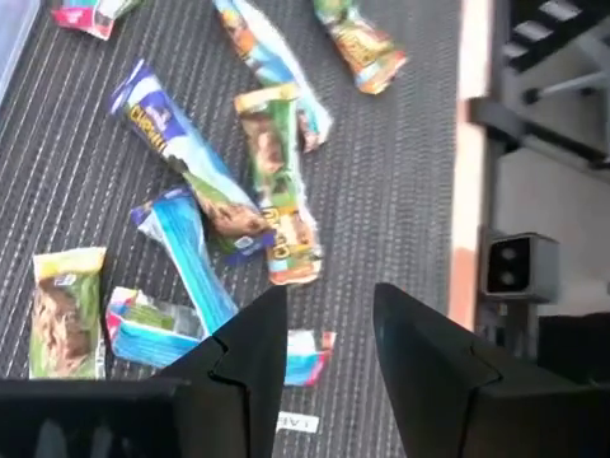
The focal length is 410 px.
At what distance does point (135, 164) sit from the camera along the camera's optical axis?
25.4 cm

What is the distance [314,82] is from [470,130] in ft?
0.481

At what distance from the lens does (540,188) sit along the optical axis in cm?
154.7

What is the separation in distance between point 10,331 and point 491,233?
33.2 centimetres

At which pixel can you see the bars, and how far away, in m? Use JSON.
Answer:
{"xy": [193, 256], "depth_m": 0.226}

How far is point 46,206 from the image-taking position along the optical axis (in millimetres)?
231

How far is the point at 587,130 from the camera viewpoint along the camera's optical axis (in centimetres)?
171.8

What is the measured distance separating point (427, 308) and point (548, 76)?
1.921 metres

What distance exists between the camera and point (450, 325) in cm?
8.0

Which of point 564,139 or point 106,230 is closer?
point 106,230

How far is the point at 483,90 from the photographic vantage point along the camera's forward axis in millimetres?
377

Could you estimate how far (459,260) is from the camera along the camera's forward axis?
32.4 cm

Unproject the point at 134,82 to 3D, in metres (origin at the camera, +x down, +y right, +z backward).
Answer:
(-0.088, -0.102, -0.243)

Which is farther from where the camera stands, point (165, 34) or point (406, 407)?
point (165, 34)

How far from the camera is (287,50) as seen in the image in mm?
286

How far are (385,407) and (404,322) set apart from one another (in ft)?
0.722

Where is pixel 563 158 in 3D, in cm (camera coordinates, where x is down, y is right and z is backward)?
(-27.8, 101.9, -163.2)

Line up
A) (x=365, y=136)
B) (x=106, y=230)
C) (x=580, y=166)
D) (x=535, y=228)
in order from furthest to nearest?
(x=580, y=166)
(x=535, y=228)
(x=365, y=136)
(x=106, y=230)
